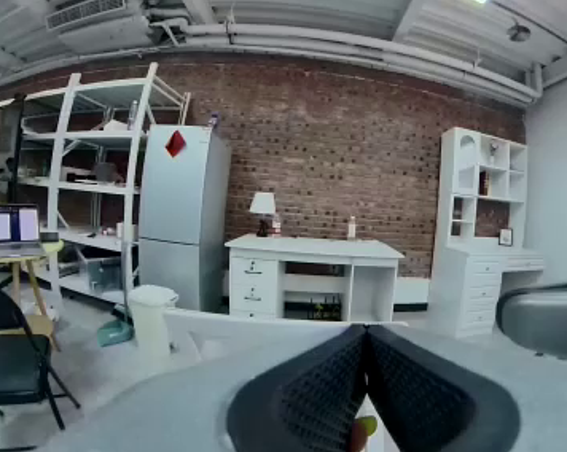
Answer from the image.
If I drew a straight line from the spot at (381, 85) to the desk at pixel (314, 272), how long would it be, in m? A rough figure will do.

2.0

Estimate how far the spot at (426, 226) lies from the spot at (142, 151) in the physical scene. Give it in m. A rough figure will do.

2.8

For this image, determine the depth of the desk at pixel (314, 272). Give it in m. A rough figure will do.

2.2

